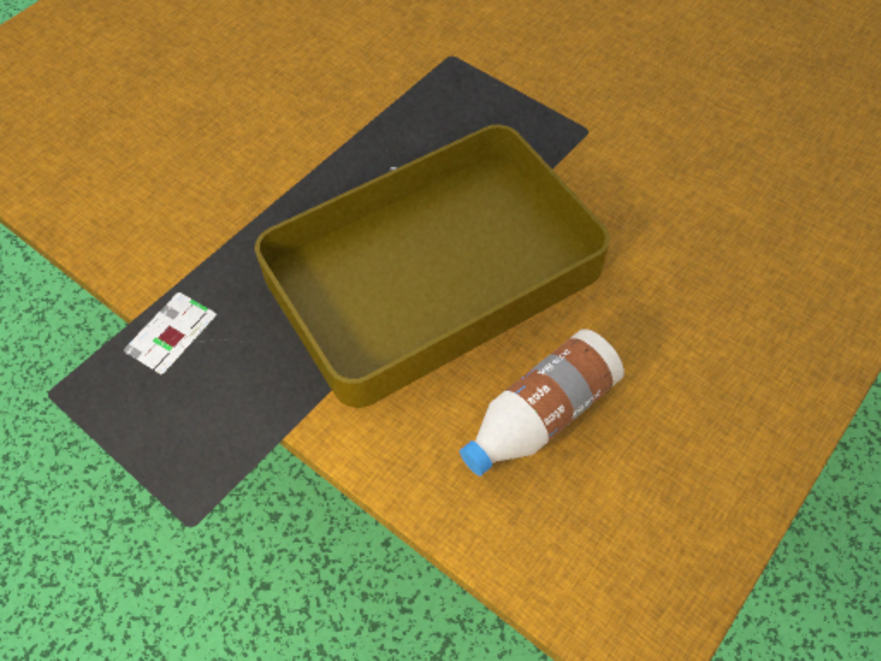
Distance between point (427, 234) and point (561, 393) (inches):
10.4
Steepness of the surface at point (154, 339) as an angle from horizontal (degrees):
0
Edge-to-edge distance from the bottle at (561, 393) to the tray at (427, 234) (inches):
2.2
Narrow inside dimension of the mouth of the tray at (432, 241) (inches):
8.0
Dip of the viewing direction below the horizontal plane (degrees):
58
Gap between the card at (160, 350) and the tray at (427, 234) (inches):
2.4
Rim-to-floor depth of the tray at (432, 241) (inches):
1.9
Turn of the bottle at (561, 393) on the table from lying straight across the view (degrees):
41
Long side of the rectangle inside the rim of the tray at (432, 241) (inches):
12.4
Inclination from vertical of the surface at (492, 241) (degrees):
90
